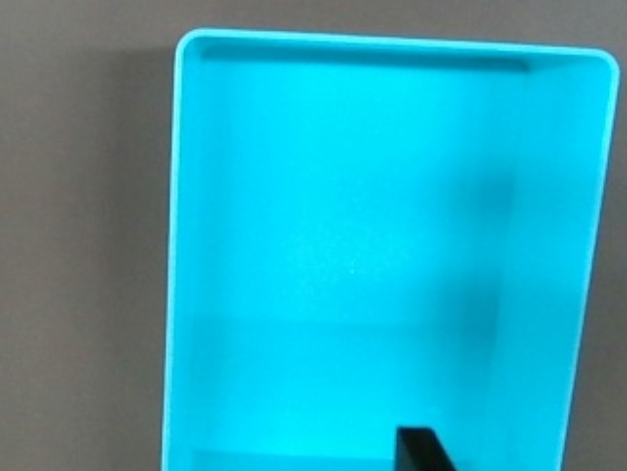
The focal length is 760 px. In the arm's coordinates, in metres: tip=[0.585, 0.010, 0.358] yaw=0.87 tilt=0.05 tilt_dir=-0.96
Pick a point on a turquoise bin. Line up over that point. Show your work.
Turquoise bin: at (387, 198)
Going straight down, the gripper lands at: (214, 170)
Offset right in the picture ≈ 0.116 m
Offset up in the picture ≈ -0.021 m
Picture right, in the arm's axes = (cos(yaw), sin(yaw)) = (cos(0.87), sin(0.87)) = (0.645, 0.764)
Picture up, in the arm's axes = (-sin(yaw), cos(yaw)) = (-0.764, 0.645)
Move = offset right * picture right + offset up * picture up = 0.116 * (0.645, 0.764) + (-0.021) * (-0.764, 0.645) = (0.091, 0.075) m
New position = tip + move = (0.585, 0.010) + (0.091, 0.075) = (0.676, 0.085) m
Length of the move = sqrt(0.091^2 + 0.075^2) = 0.118 m
Lined up before moving (within 0.02 m)? 0.118 >= 0.02, so no
